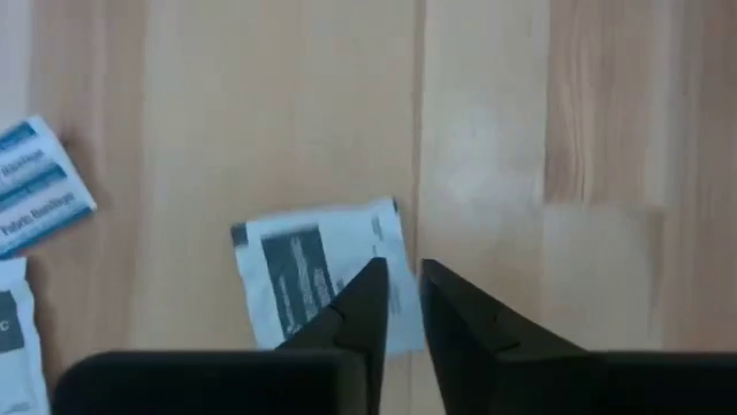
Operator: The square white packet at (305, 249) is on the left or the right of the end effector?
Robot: left
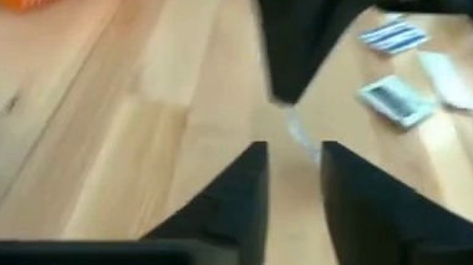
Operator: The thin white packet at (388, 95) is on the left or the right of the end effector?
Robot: right
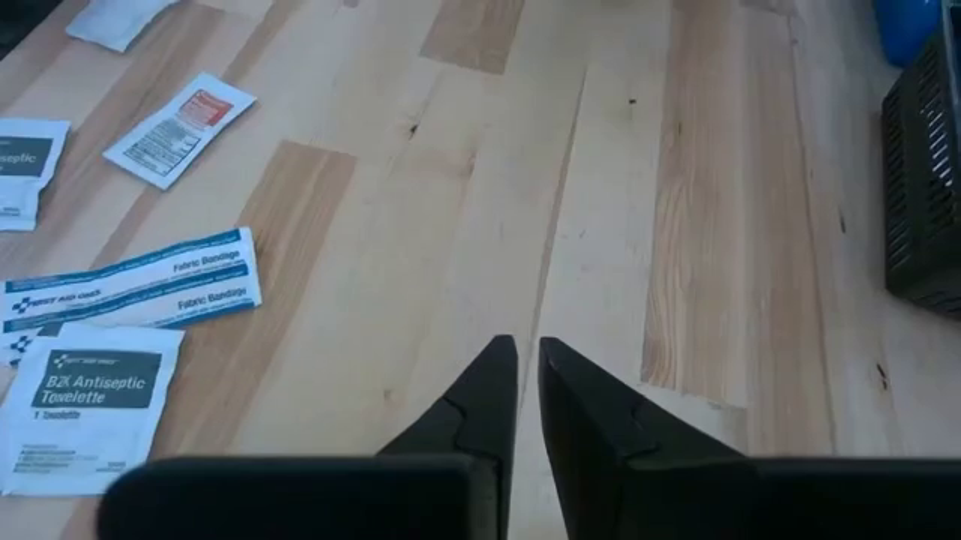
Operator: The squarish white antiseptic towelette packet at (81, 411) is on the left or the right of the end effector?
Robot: left
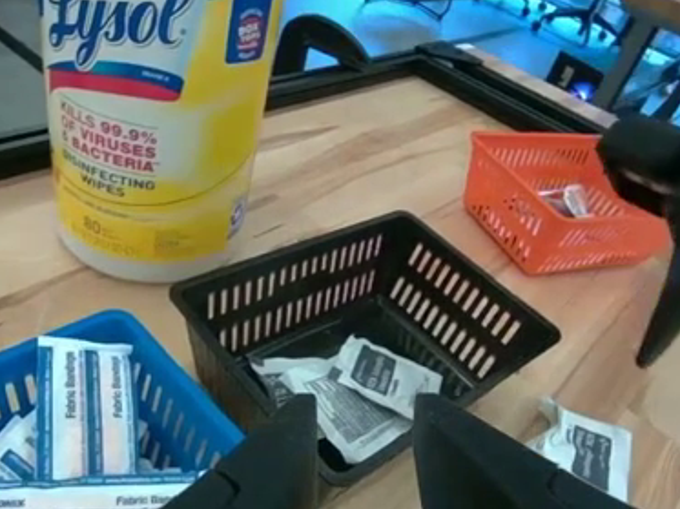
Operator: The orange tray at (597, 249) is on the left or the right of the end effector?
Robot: right
